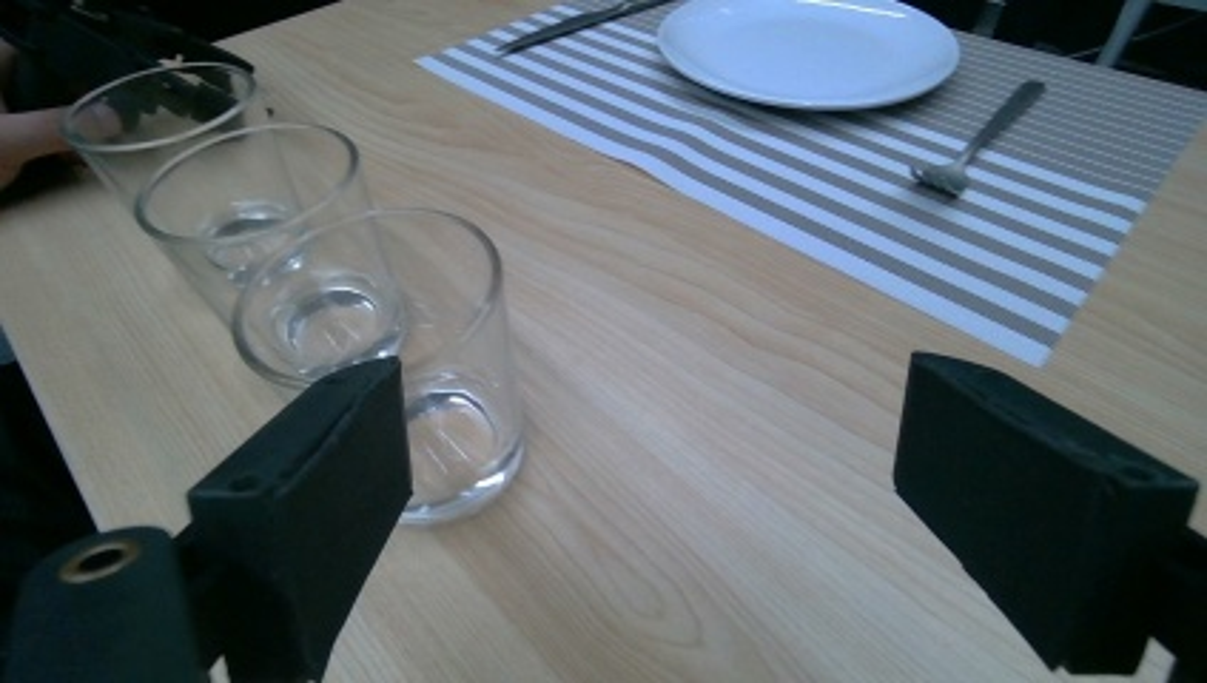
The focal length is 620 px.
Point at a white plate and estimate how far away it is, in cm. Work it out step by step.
Position in the image: (787, 52)
Opposite edges: (664, 55), (957, 55)
Apparent size = 957 − 664 = 293 px
Actual size ≈ 19.1 cm
Distance = focal length × actual size ÷ apparent size = 620 × 19.1 ÷ 293 = 40.4 cm
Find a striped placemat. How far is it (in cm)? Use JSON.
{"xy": [992, 257], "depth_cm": 29.5}
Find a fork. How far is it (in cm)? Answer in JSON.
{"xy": [943, 177], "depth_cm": 32.8}
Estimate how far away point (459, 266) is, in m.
0.209
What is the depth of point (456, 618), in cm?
19.3
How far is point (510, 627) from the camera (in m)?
0.191
